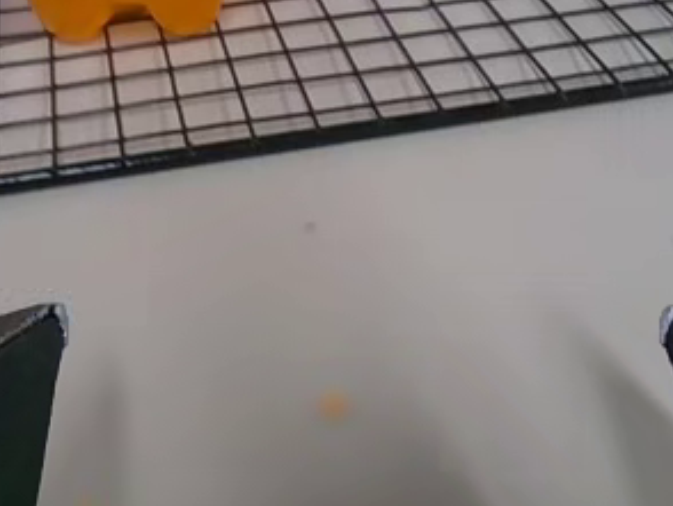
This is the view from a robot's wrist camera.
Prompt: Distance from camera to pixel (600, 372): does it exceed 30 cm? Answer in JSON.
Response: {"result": false}

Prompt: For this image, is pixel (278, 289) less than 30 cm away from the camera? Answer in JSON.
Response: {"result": true}

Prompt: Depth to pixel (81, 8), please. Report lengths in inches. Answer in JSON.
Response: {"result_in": 7.6}

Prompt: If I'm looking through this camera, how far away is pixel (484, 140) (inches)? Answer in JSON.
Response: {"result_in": 7.1}

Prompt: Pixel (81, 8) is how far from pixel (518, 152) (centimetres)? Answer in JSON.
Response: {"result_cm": 9.7}

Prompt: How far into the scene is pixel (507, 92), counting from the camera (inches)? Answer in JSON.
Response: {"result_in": 7.5}

